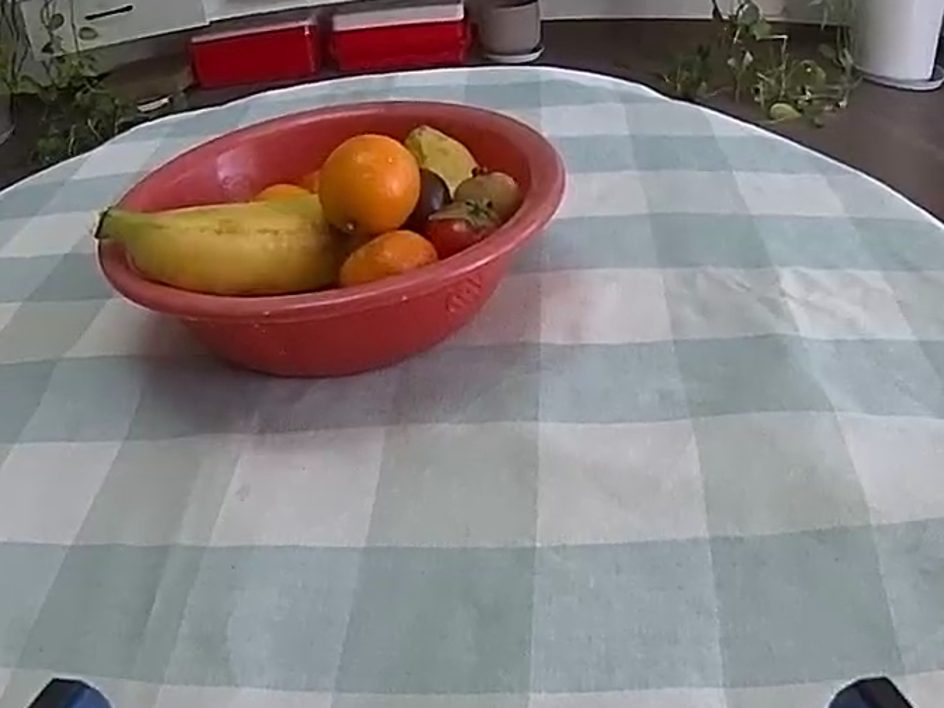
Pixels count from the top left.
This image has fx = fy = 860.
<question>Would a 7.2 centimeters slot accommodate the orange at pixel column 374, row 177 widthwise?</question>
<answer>Yes</answer>
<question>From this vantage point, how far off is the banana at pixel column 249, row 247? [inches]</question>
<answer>11.6 inches</answer>
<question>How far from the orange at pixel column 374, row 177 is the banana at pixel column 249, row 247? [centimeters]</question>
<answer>5.2 centimeters</answer>
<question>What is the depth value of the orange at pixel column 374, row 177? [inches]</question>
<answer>11.8 inches</answer>
